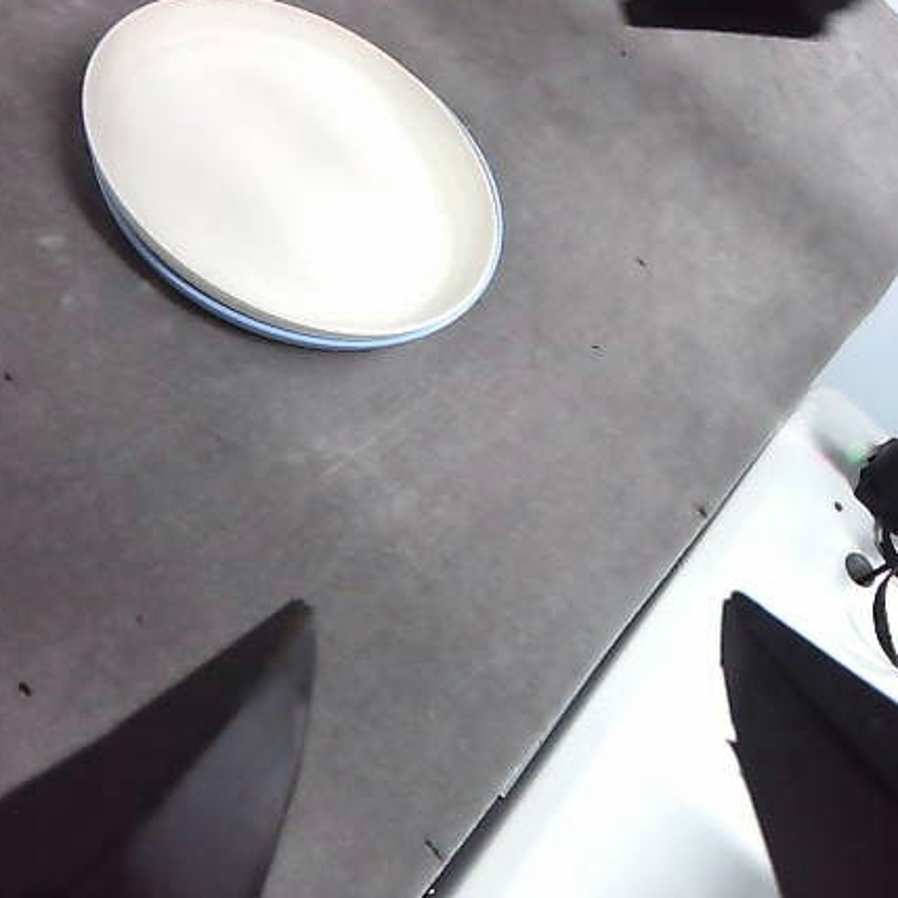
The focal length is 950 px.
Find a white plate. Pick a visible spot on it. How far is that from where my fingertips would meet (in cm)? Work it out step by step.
Where the fingertips would meet: at (528, 624), depth ~ 12.3 cm
White plate: at (286, 162), depth ~ 49.0 cm
Ahead = object depth - fingertip depth = 49.0 - 12.3 = 36.7 cm
Right of the fingertips ~ -12.2 cm
Down from the fingertips ~ -14.9 cm
Distance = sqrt(ahead**2 + right**2 + down**2) = sqrt(36.7**2 + (-12.2)**2 + (-14.9)**2) = 41.4 cm
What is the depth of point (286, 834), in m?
0.345
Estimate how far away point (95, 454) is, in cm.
37.9
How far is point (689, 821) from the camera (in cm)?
41.7
